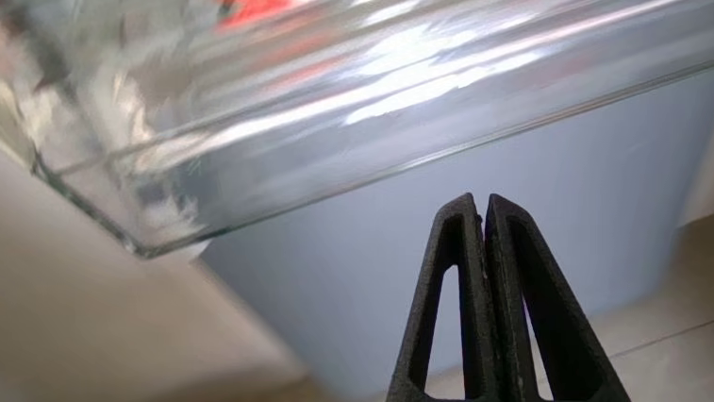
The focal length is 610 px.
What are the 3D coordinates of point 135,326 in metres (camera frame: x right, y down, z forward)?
(-0.312, 0.180, 0.905)

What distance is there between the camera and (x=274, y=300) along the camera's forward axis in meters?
0.764

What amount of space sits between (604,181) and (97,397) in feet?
2.862

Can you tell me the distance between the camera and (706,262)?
109.3cm

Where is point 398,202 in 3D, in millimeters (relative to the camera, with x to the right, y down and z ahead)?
(46, 1, 665)

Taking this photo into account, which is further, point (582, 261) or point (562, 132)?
point (582, 261)

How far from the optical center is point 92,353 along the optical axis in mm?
934

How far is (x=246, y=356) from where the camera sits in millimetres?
1051

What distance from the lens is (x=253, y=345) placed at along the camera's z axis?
1029 mm

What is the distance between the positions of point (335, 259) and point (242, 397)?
583 mm

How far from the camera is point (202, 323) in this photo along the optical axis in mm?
937

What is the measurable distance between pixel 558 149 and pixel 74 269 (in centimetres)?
58.4

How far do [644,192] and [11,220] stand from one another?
2.419 feet

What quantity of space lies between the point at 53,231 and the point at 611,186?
0.651m

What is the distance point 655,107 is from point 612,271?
14.53 inches

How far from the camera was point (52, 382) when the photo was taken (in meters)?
0.973

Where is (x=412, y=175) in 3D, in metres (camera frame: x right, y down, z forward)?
(0.059, -0.027, 0.636)

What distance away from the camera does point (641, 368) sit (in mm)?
1027

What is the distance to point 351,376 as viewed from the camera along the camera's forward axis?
3.314 ft
